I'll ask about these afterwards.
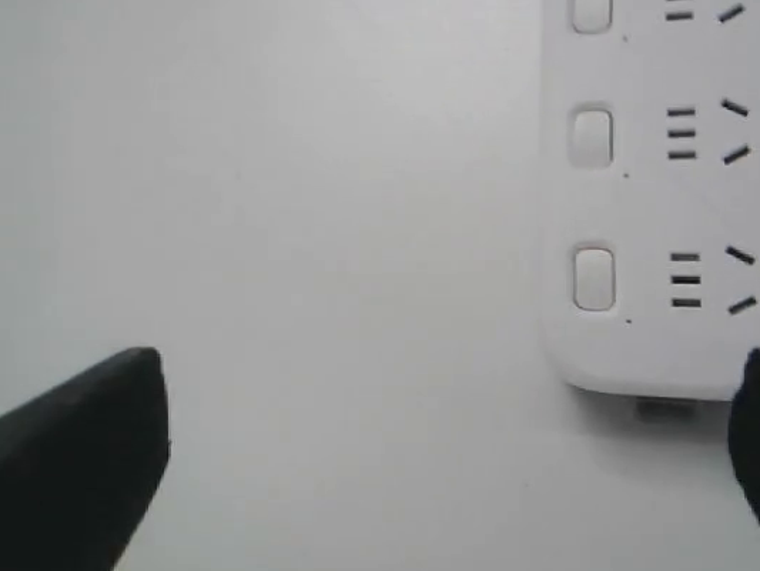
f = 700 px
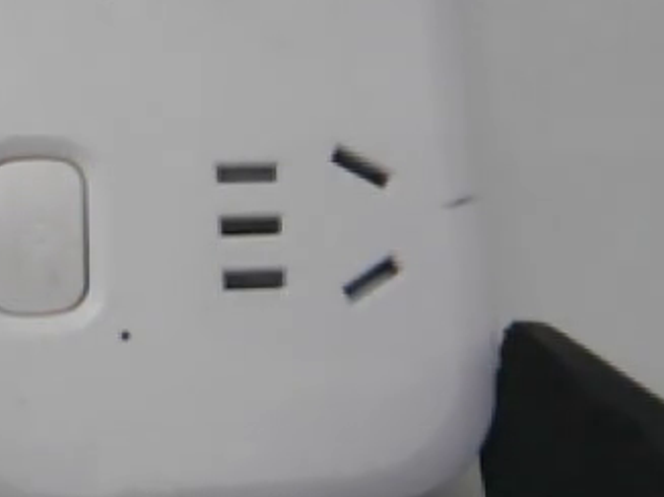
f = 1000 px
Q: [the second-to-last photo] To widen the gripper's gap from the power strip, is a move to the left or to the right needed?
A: left
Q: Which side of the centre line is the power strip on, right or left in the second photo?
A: left
